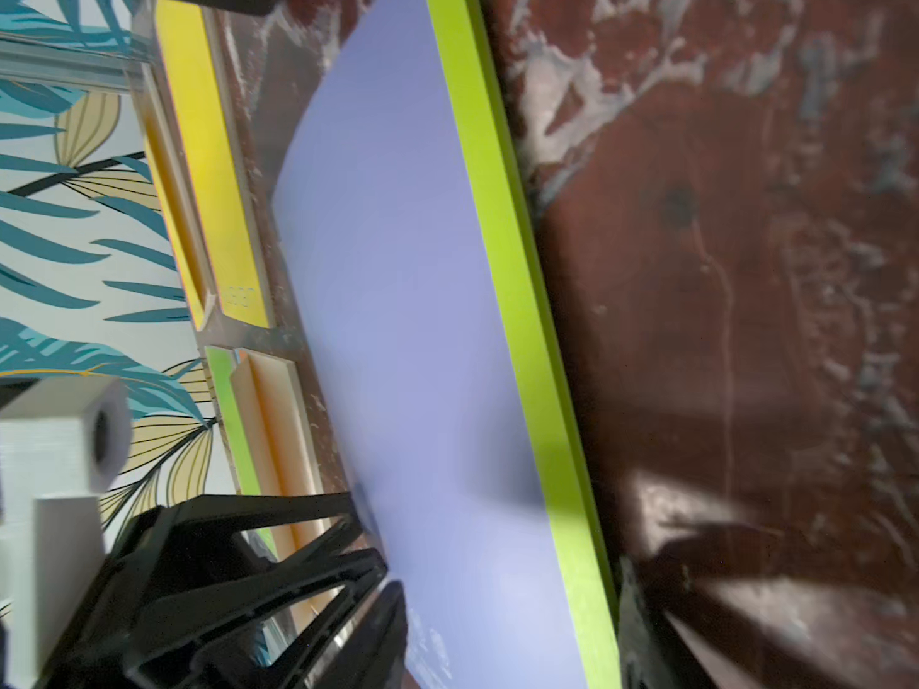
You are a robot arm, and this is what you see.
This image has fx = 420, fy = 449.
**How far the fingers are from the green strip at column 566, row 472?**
0.029 meters.

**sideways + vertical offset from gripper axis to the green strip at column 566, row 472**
0.013 meters to the right, 0.022 meters up.

